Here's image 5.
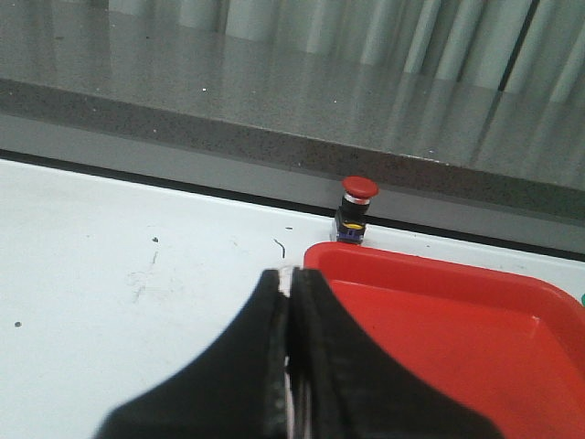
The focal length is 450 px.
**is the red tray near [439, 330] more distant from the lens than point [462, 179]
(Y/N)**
N

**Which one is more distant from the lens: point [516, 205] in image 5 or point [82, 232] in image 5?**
point [516, 205] in image 5

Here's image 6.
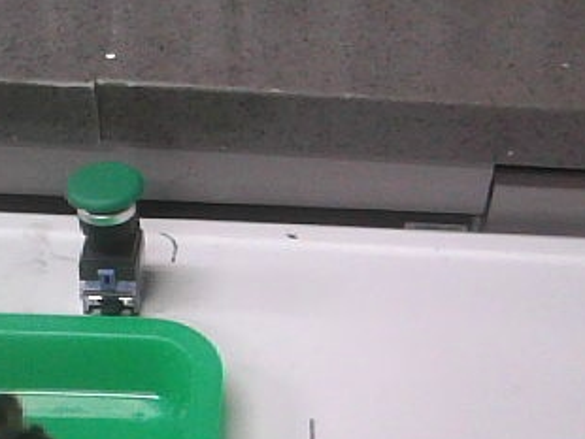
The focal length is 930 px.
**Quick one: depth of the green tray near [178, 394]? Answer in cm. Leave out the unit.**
43.8

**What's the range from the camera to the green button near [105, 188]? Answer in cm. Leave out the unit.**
45.4

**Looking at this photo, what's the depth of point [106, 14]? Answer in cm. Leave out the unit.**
56.0

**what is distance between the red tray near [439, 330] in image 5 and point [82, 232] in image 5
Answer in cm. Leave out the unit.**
34.1

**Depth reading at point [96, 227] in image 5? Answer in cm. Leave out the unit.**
44.2

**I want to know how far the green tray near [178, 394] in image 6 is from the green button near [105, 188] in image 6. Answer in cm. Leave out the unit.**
10.5

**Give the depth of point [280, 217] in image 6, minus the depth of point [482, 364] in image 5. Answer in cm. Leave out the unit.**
19.8

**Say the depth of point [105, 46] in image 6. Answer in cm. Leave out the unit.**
52.8

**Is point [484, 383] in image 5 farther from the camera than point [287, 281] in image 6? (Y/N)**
N

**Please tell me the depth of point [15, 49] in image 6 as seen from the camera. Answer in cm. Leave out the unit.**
52.0

